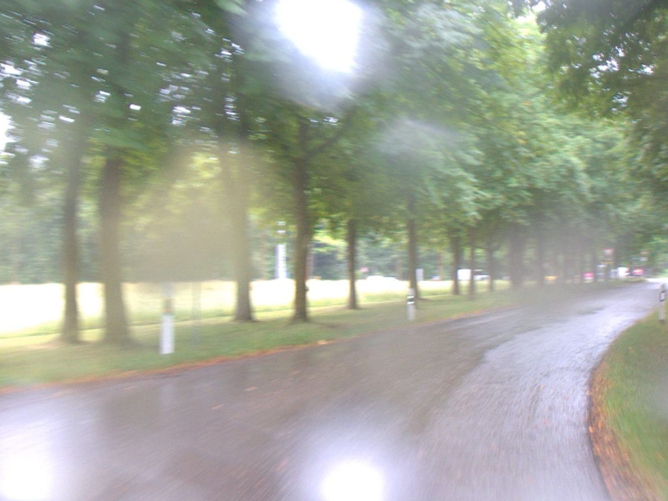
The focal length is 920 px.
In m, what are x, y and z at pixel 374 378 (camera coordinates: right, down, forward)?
(0.53, 1.62, 12.21)

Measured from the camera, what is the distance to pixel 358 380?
12.0m

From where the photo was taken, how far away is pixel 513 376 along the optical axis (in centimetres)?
1280

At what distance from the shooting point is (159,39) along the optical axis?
14145mm

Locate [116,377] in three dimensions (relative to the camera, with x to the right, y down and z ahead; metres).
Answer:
(-2.96, 1.66, 12.60)

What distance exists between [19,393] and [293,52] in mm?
7888

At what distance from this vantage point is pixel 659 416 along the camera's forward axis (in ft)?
31.2

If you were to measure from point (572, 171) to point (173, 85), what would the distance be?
25.4 metres

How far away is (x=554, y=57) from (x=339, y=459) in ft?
41.1

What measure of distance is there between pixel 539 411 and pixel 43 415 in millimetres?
5102

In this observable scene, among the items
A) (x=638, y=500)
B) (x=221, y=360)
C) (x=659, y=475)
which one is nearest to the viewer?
(x=638, y=500)

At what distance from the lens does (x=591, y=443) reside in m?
8.15

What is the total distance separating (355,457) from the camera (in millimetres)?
7332

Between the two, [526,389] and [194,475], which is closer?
[194,475]

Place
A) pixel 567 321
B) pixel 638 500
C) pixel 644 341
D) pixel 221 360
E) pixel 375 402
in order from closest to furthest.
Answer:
pixel 638 500 → pixel 375 402 → pixel 221 360 → pixel 644 341 → pixel 567 321

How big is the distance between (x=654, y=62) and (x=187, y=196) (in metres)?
19.8

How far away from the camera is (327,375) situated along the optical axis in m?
12.5

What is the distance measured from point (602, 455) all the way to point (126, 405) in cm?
486

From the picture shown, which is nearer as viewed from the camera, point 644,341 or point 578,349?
point 578,349

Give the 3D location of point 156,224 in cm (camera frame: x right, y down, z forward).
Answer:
(-691, -97, 3603)

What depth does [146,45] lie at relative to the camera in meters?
14.6

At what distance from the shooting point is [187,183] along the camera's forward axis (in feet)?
120

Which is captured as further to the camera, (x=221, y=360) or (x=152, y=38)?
(x=221, y=360)
